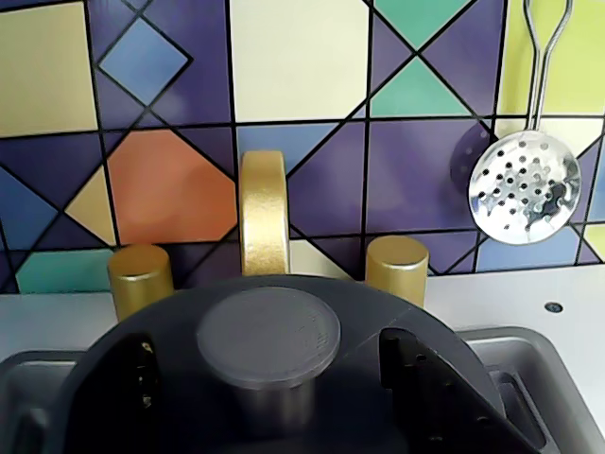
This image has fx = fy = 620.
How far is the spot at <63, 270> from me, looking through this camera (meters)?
That's 0.303 meters.
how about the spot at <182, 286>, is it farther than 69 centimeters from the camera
no
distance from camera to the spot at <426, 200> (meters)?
Maybe 0.299 meters.
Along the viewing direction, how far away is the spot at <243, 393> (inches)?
4.3 inches or so.
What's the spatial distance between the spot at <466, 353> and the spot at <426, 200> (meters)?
The distance is about 0.159 meters.
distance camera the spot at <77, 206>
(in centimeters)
Estimated at 28.7 centimeters.
